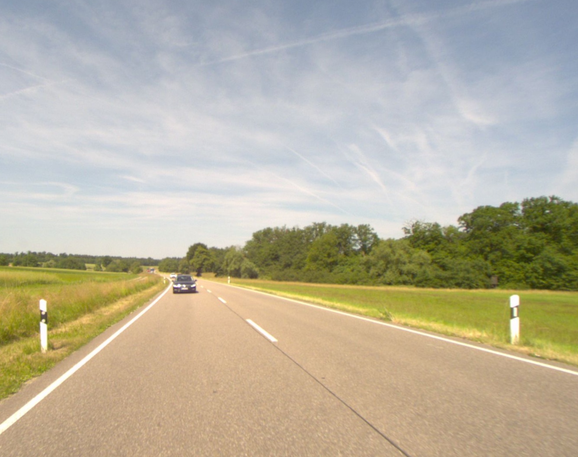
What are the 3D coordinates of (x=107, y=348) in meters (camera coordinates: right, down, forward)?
(-4.07, 2.70, 8.05)

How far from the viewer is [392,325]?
12.8m

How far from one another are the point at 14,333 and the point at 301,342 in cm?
692

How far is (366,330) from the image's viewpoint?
37.6 feet

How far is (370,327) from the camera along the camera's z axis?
12144mm

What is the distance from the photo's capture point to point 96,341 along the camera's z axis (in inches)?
353

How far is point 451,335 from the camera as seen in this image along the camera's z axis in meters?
11.1

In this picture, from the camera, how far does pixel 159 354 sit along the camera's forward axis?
301 inches

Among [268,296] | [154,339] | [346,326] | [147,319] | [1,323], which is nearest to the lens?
[1,323]

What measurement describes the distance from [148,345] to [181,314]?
21.7 feet

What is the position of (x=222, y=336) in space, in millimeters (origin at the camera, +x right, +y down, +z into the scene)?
(-1697, 2773, 9866)

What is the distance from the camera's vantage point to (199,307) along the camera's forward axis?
1812cm

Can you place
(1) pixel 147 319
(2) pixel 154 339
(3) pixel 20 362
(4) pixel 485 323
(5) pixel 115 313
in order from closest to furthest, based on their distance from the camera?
(3) pixel 20 362 < (2) pixel 154 339 < (1) pixel 147 319 < (5) pixel 115 313 < (4) pixel 485 323

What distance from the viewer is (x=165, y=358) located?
284 inches

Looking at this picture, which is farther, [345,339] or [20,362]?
[345,339]

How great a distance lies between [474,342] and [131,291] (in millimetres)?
23447

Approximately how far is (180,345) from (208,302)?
41.4ft

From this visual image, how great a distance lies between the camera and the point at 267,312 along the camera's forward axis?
629 inches

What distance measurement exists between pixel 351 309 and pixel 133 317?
30.4 feet

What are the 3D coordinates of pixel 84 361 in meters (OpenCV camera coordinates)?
(-3.93, 2.56, 6.78)

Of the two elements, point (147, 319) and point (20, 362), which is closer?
point (20, 362)

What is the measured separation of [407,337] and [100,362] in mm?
7429

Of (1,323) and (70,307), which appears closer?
(1,323)
